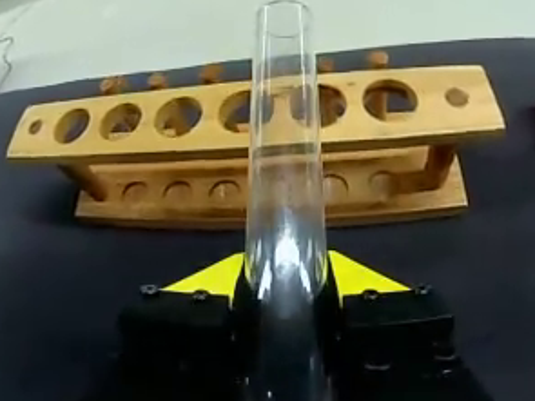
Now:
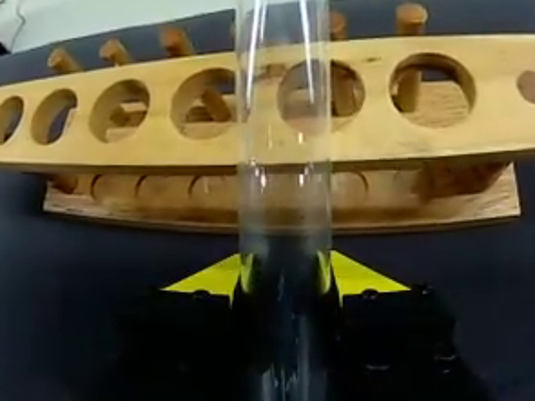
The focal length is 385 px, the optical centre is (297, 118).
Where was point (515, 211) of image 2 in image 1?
[463, 202]
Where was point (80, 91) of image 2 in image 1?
[143, 105]
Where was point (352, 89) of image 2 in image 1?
[338, 102]
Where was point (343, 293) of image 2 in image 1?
on the gripper
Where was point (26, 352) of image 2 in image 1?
[48, 343]
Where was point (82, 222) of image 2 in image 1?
[110, 226]
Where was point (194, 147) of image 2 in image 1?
[236, 138]
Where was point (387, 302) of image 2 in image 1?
on the gripper
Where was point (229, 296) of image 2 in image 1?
on the gripper
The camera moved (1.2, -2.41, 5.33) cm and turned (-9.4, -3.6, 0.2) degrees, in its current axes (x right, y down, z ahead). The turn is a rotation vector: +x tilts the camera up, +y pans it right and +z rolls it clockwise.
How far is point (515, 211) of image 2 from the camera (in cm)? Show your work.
Match in image 1: (463, 202)
Lens distortion: too large to triangulate
Depth by eye ≈ 13.8 cm
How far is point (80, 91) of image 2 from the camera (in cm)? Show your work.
Match in image 1: (143, 105)
Lens distortion: too large to triangulate
Depth by eye ≈ 11.3 cm
